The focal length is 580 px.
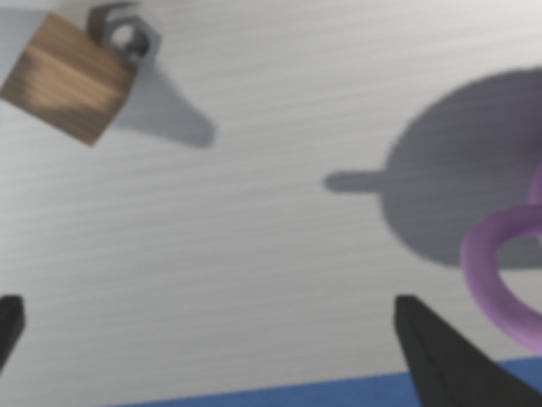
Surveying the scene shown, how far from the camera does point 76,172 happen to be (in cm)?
19.9

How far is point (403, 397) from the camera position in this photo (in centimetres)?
174.8

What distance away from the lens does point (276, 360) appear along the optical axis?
274 millimetres

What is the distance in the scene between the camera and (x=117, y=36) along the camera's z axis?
164mm

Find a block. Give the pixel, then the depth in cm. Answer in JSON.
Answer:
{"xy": [67, 82], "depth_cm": 15.2}

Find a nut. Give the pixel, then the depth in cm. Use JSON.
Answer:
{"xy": [126, 51], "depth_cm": 16.4}

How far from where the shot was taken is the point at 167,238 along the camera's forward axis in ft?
0.73

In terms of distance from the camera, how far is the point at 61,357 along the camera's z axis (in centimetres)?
26.9

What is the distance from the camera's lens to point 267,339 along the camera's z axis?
10.38 inches
